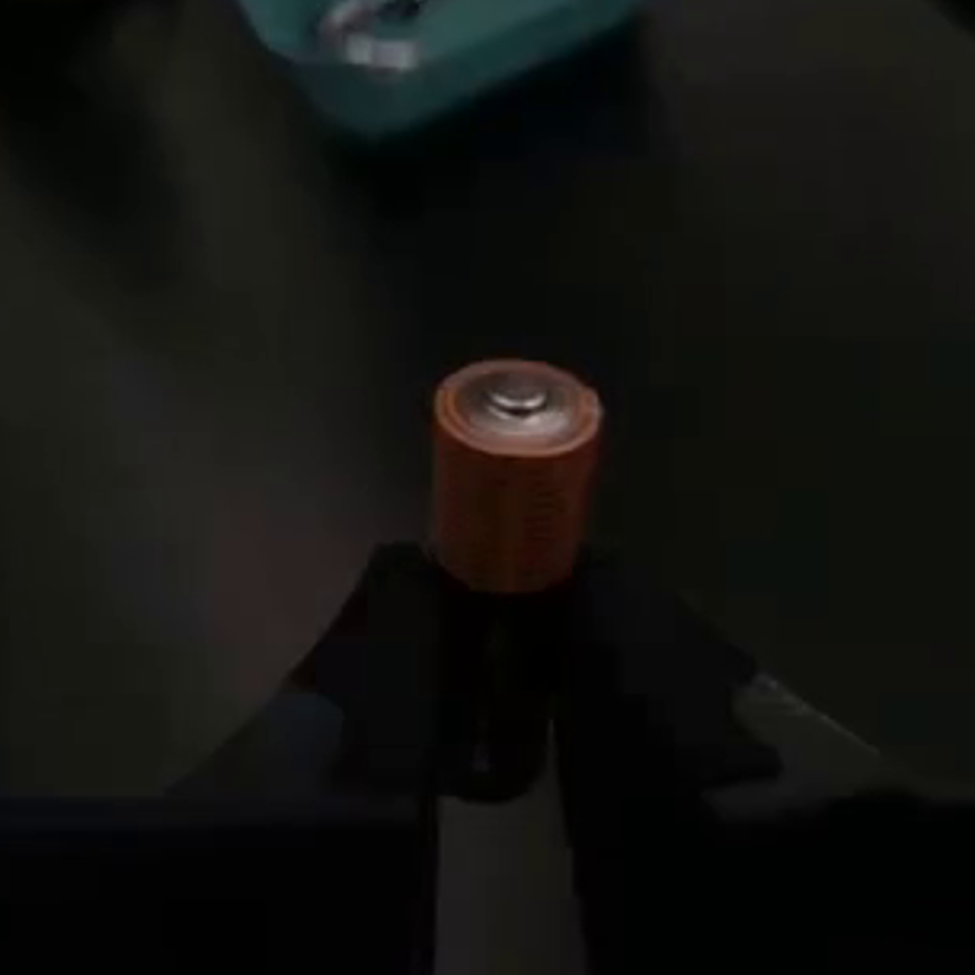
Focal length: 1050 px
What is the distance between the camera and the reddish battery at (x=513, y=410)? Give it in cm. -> 8.8 centimeters
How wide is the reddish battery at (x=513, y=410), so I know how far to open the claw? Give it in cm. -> 1.3 centimeters
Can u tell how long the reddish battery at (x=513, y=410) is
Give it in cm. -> 2.1 centimeters
